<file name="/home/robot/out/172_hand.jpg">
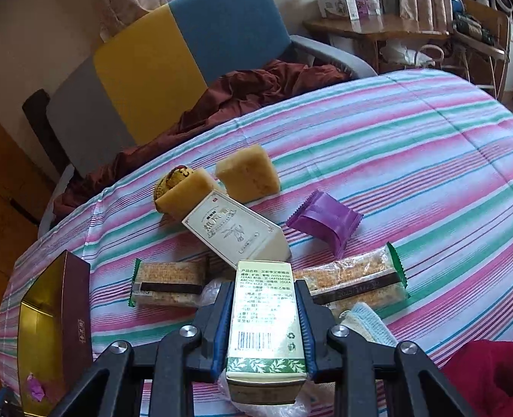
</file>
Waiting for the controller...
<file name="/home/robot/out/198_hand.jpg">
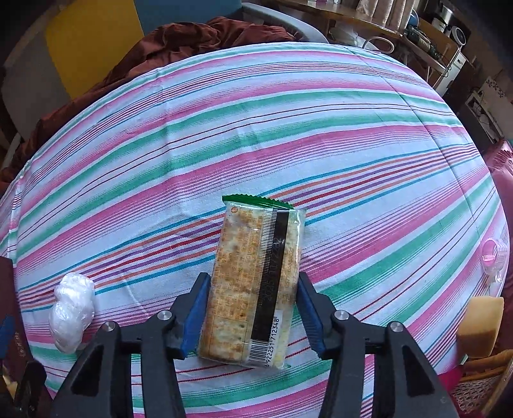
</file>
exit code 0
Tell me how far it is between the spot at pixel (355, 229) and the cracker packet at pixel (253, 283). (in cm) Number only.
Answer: 8.6
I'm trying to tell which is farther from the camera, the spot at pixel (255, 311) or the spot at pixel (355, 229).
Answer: spot at pixel (355, 229)
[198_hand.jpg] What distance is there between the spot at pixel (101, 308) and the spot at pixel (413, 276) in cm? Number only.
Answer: 25.6
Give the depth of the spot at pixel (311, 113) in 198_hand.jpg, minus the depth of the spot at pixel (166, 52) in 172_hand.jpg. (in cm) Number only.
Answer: -53.0
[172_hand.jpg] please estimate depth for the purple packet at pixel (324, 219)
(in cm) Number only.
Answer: 20.3
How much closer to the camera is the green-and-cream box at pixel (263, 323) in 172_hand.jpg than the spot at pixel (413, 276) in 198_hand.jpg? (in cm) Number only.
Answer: 3.7
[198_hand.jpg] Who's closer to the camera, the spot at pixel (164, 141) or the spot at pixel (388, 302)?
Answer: spot at pixel (388, 302)
